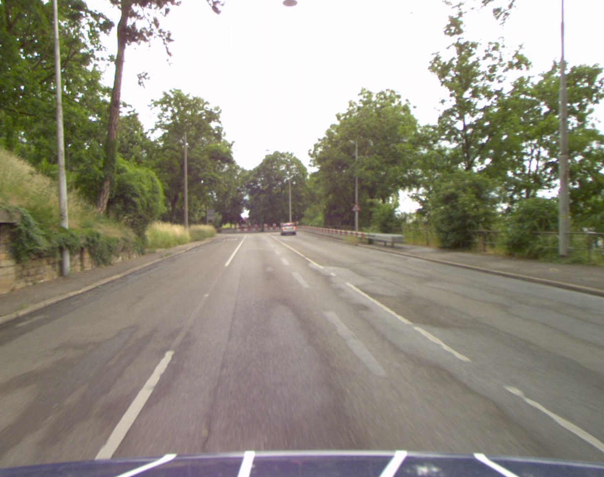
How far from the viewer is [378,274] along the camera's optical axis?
14.3 metres

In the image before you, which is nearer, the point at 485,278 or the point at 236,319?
the point at 236,319

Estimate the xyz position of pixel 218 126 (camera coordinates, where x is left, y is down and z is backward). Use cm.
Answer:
(954, -1243, -4870)

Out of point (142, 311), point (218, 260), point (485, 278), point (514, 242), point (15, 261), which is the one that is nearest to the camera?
point (142, 311)

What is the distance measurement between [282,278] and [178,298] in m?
3.91

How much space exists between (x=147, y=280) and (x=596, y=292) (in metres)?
11.5

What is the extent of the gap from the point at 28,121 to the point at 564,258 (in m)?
21.9

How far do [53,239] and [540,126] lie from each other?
87.0 feet

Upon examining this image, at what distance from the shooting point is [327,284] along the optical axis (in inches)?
474

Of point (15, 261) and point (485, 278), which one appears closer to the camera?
point (15, 261)

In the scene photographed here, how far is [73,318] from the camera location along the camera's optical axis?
812cm

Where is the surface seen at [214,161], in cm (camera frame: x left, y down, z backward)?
(1068, -909, -5194)

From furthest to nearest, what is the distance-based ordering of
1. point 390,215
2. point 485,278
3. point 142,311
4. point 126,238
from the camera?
point 390,215 > point 126,238 > point 485,278 > point 142,311

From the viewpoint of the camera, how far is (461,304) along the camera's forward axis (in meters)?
9.21

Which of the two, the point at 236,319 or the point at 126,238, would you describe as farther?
the point at 126,238

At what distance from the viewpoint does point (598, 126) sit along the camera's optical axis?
2737cm

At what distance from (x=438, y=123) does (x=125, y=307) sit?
65.2ft

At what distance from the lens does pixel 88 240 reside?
14.2 m

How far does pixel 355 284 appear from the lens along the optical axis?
12.1 metres

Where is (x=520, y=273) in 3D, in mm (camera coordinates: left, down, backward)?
(-6011, 960, -13498)

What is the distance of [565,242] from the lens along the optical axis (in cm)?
1415

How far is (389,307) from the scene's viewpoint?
8.89 meters

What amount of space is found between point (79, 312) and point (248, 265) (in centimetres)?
933
